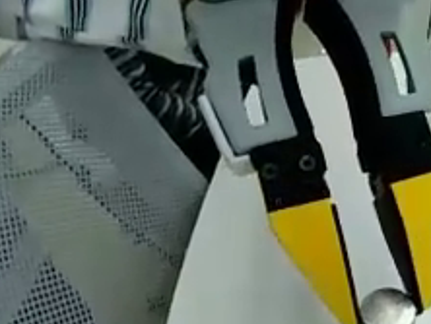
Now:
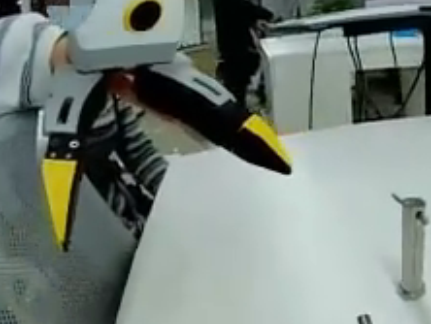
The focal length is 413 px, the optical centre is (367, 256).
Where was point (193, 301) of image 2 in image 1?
[263, 304]
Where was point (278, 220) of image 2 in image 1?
hidden
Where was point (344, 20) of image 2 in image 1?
out of view
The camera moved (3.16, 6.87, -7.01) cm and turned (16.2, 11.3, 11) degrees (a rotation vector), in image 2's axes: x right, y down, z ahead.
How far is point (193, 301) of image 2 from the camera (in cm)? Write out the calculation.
Same point in image 1: (263, 304)
Lens distortion: too large to triangulate
Depth ≈ 25.9 cm
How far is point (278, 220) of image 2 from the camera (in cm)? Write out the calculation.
Same point in image 1: hidden, so can't triangulate
Depth ≈ 34.8 cm
